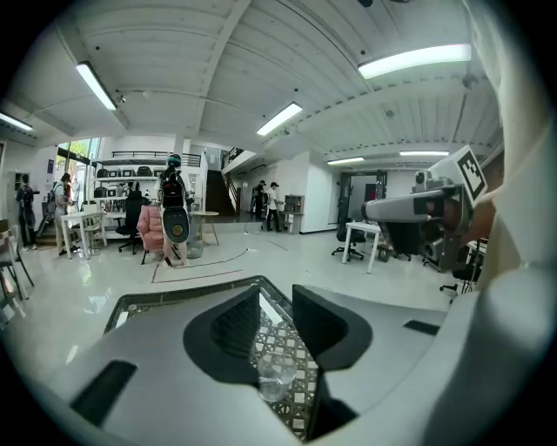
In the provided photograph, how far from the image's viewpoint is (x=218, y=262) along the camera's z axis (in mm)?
1943

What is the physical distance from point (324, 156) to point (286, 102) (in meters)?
2.844

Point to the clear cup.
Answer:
(278,376)

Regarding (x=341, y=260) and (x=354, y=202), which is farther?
(x=354, y=202)

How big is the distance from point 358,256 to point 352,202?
3.632m

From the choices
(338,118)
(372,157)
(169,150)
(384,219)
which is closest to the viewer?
(384,219)

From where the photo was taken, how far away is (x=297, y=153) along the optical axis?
4116 mm

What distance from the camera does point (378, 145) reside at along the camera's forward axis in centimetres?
271.2

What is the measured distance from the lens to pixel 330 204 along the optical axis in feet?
16.037

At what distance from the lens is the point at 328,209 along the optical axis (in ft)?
15.983

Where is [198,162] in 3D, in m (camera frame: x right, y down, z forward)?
(-4.684, -3.600, 6.703)

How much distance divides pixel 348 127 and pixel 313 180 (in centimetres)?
201.8

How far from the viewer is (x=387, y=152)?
2.613m

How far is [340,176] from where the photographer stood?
4.972m

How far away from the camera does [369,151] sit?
2.980m

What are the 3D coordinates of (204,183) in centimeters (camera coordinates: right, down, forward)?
(-293.9, -160.3, 478.4)

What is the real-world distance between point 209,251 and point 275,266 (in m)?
1.334

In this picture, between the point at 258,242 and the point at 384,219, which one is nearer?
the point at 384,219
